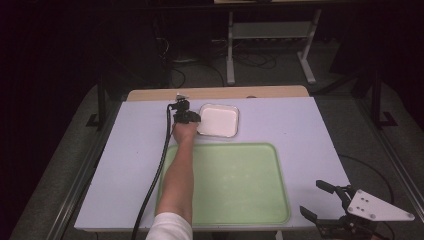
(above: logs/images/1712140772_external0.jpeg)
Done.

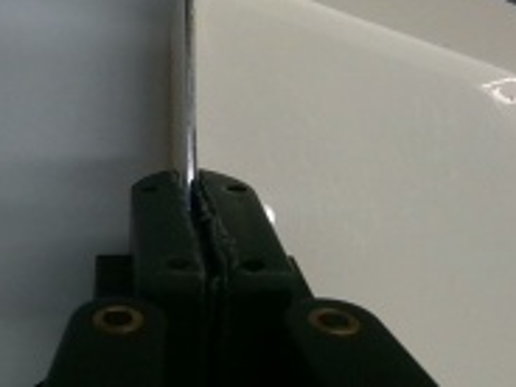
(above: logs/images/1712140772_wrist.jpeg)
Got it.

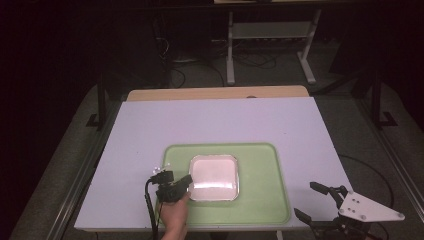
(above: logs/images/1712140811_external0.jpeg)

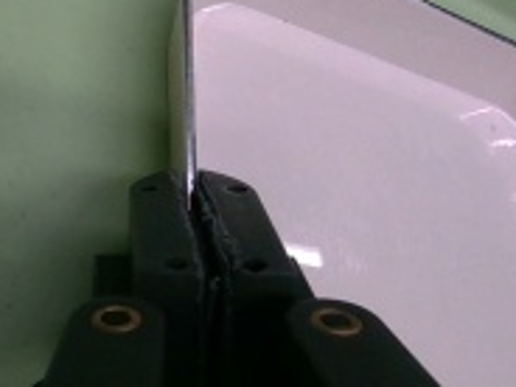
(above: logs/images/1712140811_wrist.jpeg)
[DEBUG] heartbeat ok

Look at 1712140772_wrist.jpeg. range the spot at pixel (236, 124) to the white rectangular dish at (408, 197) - 0.056 meters.
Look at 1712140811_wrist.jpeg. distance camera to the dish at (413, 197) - 0.183 meters.
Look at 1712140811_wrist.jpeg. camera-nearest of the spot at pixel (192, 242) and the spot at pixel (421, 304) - The spot at pixel (192, 242).
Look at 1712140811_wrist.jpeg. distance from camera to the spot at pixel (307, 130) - 0.165 meters.
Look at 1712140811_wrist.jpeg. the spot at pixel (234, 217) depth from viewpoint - 0.092 meters.
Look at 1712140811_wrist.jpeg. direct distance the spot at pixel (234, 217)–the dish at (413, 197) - 0.102 meters.
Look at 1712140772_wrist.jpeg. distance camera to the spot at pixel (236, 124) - 0.150 meters.
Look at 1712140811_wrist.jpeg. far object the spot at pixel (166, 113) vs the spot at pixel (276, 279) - The spot at pixel (166, 113).
